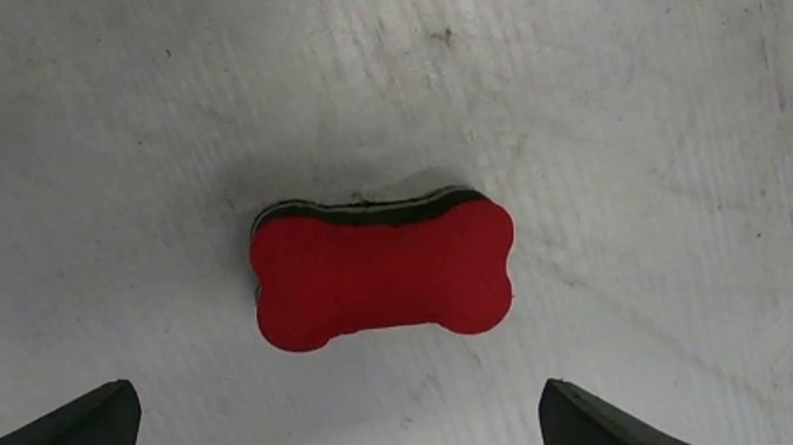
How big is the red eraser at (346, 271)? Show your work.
Physical size: about 6.9 cm
Edge pixels: (256, 281), (508, 254)
Size in pixels = sqrt((508 - 256)^2 + (281 - 254)^2) = 253 px
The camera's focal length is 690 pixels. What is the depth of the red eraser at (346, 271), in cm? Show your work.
Depth = focal length * physical size / size in pixels = 690 * 6.9 / 253 = 18.8 cm
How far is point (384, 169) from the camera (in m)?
0.20
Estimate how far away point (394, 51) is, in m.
0.18
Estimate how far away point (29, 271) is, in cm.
19.3
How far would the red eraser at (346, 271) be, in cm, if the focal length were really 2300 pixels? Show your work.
Depth = focal length * physical size / size in pixels = 2300 * 6.9 / 253 = 62.7 cm
